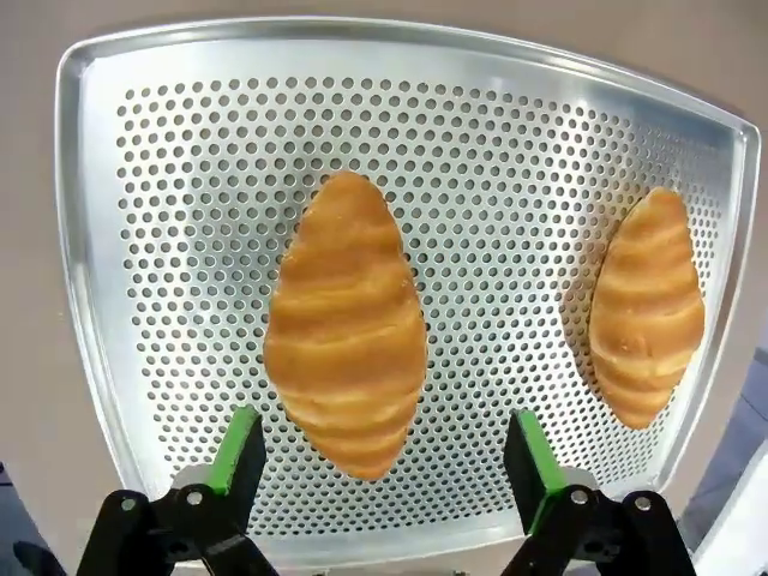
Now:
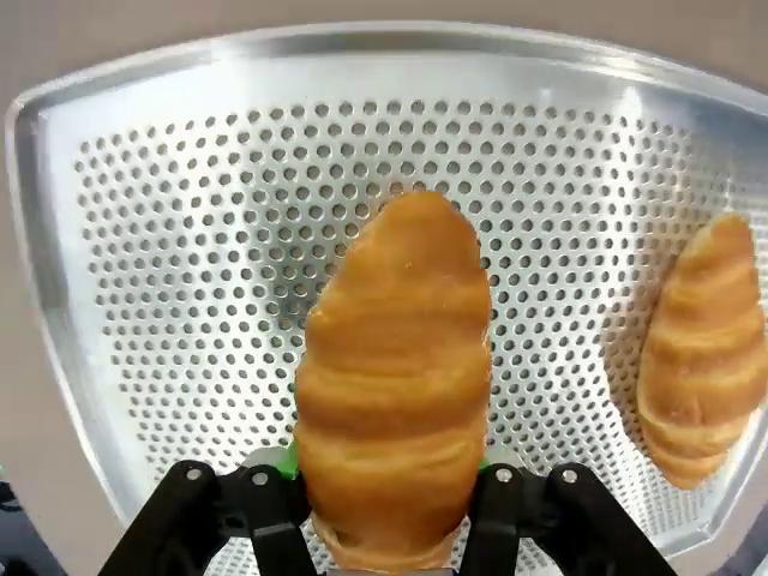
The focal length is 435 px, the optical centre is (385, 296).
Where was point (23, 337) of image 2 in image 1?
[30, 279]
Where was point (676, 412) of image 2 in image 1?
[625, 346]
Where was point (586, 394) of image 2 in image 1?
[544, 334]
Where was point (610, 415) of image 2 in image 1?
[565, 356]
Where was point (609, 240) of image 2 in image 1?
[565, 203]
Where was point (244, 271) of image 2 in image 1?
[264, 212]
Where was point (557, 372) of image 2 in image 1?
[516, 315]
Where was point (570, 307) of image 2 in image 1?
[533, 257]
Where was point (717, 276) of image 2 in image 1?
[654, 234]
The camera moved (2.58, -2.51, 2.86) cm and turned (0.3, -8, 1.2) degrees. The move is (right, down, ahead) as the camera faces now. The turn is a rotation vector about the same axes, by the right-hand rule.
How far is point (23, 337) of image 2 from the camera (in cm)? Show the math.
In image 1: (30, 279)
Lens distortion: too large to triangulate
Depth by eye ≈ 16.2 cm
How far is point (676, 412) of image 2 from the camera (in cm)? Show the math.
In image 1: (625, 346)
Lens distortion: too large to triangulate
Depth by eye ≈ 15.0 cm
